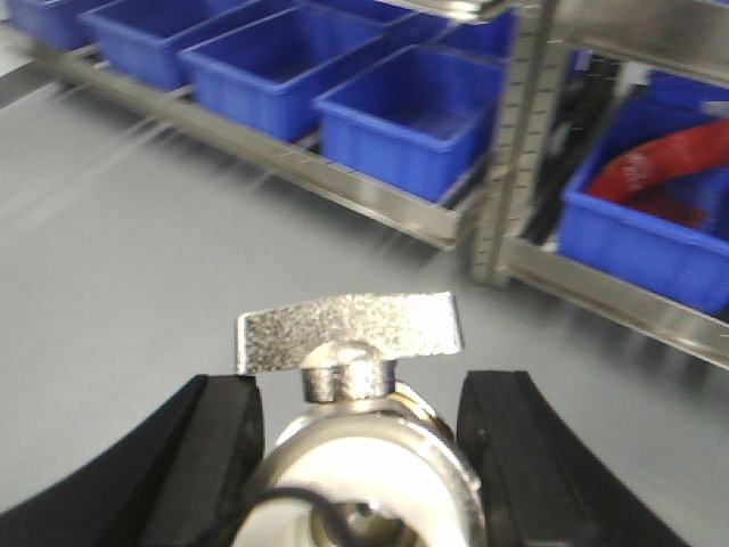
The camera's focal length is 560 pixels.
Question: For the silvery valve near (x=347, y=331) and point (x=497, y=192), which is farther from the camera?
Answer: point (x=497, y=192)

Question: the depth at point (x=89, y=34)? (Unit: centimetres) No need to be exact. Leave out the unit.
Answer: 195

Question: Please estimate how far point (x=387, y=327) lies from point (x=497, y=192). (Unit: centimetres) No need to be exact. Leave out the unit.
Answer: 110

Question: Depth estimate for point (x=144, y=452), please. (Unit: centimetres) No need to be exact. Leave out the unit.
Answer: 9

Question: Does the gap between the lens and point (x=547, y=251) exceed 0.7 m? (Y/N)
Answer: Y.

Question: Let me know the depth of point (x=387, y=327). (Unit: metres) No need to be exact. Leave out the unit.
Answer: 0.14

